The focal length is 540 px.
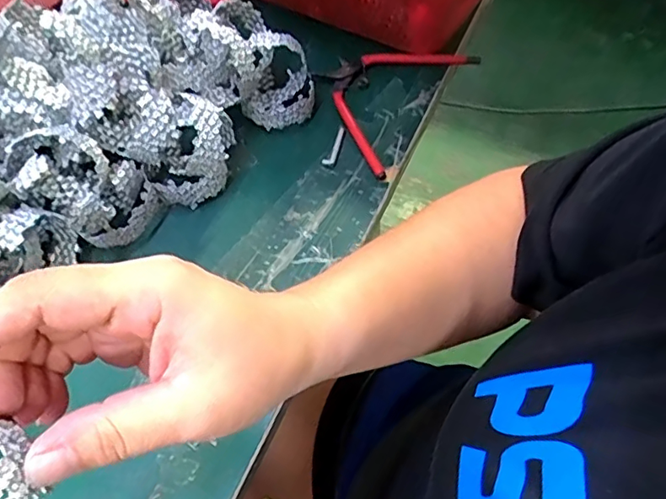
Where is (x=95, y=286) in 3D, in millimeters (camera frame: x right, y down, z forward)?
(-75, 12, 170)

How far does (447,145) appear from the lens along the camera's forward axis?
1.391 meters

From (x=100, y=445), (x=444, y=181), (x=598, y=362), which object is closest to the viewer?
(x=100, y=445)

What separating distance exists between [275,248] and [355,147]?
0.358 feet

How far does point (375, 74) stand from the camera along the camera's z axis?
1.575ft

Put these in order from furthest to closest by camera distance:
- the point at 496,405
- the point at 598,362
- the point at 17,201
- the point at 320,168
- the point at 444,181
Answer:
1. the point at 444,181
2. the point at 320,168
3. the point at 17,201
4. the point at 496,405
5. the point at 598,362

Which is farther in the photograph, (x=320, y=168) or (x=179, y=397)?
(x=320, y=168)

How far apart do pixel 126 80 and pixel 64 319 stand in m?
0.290

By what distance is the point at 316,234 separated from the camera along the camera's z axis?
40.3cm

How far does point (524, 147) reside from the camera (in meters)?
1.403

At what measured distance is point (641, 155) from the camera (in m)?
0.226

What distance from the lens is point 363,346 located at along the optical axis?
0.242 metres

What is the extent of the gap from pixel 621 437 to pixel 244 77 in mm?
347

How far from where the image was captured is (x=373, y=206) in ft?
1.358

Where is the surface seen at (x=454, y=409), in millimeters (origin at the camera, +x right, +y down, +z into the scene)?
(59, 78, 261)

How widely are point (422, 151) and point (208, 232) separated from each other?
1.057 metres

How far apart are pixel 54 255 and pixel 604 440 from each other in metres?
0.376

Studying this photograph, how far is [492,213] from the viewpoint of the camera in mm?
305

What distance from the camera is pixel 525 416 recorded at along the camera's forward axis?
21.4 centimetres

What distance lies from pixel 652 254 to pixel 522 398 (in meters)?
0.076

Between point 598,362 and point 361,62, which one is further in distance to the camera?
point 361,62

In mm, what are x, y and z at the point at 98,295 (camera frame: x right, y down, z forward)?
(-74, 15, 170)

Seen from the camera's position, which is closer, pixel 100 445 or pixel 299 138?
pixel 100 445
